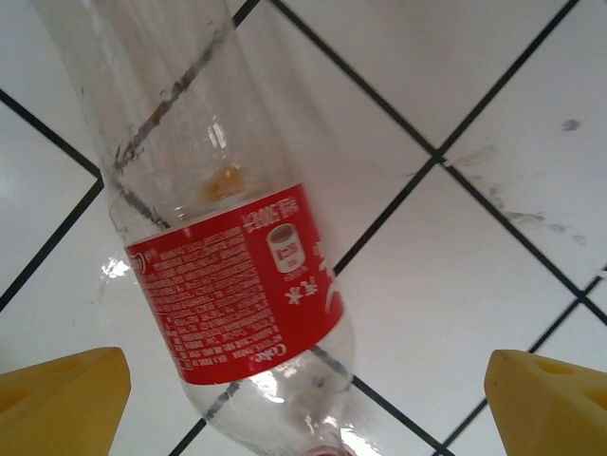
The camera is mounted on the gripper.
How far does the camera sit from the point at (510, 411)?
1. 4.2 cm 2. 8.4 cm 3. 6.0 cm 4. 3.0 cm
2
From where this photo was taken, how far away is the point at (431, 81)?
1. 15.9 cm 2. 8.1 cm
1
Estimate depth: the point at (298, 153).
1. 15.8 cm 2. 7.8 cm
1
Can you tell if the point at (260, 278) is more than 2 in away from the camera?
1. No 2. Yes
2
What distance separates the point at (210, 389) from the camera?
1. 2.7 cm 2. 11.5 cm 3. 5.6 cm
2
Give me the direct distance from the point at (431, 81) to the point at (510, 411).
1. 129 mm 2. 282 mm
1
